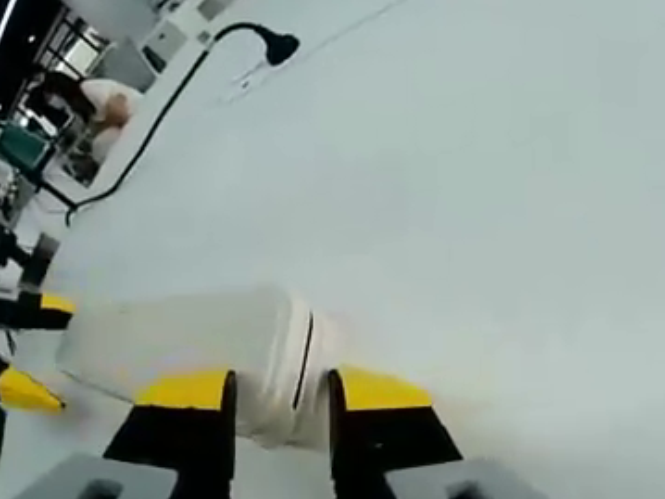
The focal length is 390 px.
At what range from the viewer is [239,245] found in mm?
231

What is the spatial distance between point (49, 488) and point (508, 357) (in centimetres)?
12.3

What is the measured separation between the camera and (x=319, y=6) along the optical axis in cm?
38.6

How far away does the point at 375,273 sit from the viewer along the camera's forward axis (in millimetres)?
162

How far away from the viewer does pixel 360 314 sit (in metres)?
0.155

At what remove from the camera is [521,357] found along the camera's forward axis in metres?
0.110

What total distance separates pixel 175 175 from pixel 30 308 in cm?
19.5

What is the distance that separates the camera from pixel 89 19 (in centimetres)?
434.4

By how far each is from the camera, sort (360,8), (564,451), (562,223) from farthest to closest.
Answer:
(360,8) → (562,223) → (564,451)

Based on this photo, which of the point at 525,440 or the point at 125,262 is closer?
the point at 525,440

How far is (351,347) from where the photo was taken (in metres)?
0.150

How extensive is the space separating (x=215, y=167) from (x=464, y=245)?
23.5 cm

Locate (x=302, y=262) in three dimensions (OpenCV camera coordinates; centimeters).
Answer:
(-1.4, 0.6, 19.1)

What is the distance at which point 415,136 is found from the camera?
187 millimetres

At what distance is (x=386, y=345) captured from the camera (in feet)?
0.465

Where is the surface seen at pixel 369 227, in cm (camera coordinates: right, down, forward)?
(1.7, -1.0, 17.7)

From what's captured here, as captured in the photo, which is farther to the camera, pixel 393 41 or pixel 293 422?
pixel 393 41

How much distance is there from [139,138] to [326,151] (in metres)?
0.493

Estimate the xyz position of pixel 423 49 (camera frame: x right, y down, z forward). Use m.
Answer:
(0.061, -0.123, 0.220)

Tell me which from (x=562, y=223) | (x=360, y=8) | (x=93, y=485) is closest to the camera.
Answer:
(x=93, y=485)

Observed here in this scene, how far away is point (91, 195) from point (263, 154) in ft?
1.639

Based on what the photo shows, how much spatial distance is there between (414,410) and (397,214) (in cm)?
9.8

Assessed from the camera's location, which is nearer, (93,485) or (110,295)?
(93,485)
